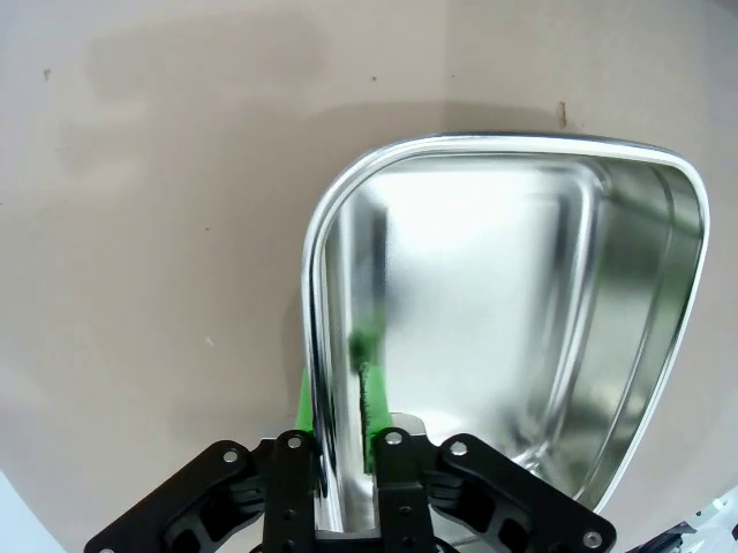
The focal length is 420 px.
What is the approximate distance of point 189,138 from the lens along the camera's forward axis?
122mm

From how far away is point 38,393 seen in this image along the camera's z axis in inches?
6.07

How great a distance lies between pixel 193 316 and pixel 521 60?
0.149m

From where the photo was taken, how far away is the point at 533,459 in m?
0.200

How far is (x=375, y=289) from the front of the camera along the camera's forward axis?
152 mm

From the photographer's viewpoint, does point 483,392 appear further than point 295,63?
Yes

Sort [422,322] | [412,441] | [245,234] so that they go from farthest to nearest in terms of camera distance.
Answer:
1. [422,322]
2. [245,234]
3. [412,441]

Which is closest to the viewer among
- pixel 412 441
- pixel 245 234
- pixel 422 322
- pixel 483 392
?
pixel 412 441

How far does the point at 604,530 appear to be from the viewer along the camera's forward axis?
0.222 ft

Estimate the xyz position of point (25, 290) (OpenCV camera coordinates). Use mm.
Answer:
(-137, 2, 134)

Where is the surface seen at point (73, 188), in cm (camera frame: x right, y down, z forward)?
(-10.2, -3.5, 12.2)

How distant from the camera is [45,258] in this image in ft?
0.427

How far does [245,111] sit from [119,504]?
21.9 centimetres

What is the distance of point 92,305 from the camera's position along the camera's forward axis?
141 mm

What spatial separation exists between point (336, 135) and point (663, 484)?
1.179ft

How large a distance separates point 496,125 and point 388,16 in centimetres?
5.1

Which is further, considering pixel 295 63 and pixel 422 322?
pixel 422 322

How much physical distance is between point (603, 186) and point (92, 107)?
191 mm

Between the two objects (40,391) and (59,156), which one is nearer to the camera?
(59,156)

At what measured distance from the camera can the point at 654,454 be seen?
228 mm

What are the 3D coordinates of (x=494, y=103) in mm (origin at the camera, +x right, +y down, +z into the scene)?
(45, -61, 127)

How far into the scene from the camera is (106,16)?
100mm

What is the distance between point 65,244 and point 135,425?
88 millimetres
